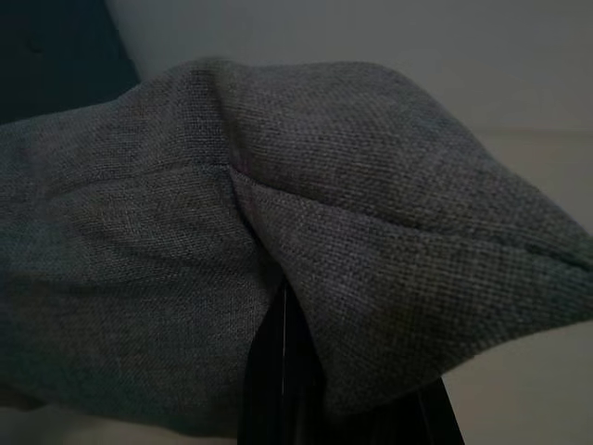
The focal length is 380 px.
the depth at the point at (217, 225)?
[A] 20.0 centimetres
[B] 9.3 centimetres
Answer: B
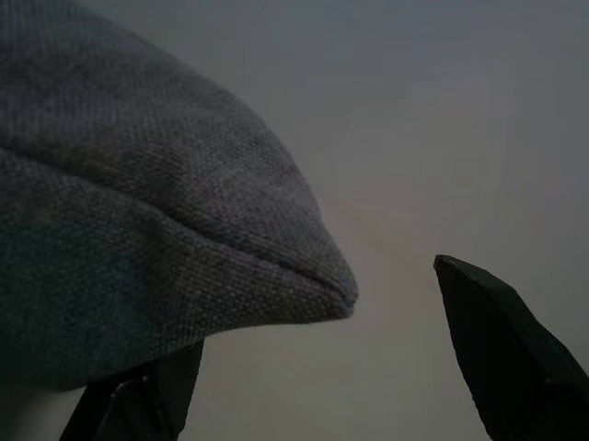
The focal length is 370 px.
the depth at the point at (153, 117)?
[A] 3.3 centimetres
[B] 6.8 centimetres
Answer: B
